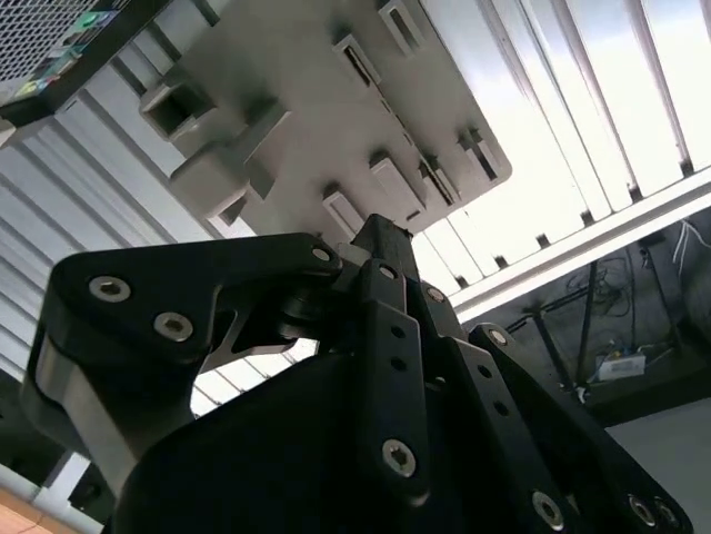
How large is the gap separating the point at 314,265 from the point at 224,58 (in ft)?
0.864

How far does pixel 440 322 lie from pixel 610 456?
0.157 feet

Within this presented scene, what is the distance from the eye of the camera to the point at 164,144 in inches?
13.87

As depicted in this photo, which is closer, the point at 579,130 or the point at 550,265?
the point at 579,130

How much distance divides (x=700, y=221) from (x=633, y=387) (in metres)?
0.699

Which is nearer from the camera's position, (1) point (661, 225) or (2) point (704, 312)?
(1) point (661, 225)

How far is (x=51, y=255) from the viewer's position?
414mm

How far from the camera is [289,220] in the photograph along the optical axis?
1.236 feet

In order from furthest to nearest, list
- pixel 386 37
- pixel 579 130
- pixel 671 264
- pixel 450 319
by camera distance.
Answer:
pixel 671 264 > pixel 579 130 > pixel 386 37 > pixel 450 319

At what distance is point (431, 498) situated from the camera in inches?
2.64

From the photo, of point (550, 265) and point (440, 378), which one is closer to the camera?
point (440, 378)

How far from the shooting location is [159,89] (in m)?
0.289

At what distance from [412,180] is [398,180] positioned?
0.050 feet

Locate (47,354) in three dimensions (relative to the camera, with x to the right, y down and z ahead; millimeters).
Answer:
(-54, 16, 76)

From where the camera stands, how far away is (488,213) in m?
0.373

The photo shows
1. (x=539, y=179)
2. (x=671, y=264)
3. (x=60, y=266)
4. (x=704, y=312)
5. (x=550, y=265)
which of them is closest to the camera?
(x=60, y=266)

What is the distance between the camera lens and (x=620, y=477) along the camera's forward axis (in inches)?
3.37

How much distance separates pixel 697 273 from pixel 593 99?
134.0 centimetres

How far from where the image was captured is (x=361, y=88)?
0.317 meters

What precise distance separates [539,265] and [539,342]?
1.181m

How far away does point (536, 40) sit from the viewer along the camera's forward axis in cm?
30.2

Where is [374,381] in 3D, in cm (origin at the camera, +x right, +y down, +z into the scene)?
(0.4, 2.1, 7.9)

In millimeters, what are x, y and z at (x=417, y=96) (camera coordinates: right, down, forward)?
(46, -121, 319)
